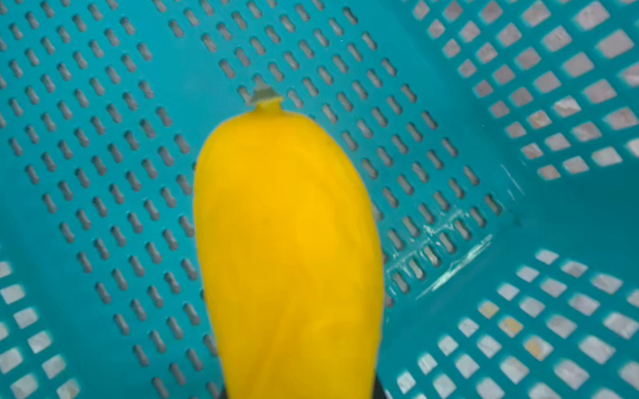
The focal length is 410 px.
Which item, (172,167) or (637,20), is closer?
(637,20)

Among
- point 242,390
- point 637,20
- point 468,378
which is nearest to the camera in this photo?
point 242,390

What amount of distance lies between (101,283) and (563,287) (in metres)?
0.194

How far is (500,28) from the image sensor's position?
0.143 m

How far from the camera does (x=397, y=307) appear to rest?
18.8cm

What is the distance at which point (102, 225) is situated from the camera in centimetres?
18.0

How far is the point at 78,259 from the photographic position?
0.179m

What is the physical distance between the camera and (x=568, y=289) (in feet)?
0.536

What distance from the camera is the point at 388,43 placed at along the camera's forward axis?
0.609 ft

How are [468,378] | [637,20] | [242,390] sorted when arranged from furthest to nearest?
[468,378], [637,20], [242,390]

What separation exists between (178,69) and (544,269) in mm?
178

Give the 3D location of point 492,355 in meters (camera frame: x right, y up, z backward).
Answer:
(0.065, -0.054, -0.169)

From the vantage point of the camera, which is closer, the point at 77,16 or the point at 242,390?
the point at 242,390

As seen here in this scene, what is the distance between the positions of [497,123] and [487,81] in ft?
0.062

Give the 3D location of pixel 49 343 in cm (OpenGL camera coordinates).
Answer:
(-11.0, -5.3, -16.9)

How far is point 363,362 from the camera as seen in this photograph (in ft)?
0.218

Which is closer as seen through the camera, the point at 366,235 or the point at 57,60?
the point at 366,235

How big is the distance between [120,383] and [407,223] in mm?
139

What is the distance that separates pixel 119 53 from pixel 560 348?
21.1 cm

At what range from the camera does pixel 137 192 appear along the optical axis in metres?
0.181

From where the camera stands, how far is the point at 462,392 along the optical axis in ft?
0.556

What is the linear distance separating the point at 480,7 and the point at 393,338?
13.2cm

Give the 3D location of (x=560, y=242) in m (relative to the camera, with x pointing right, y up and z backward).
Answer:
(0.098, -0.015, -0.176)
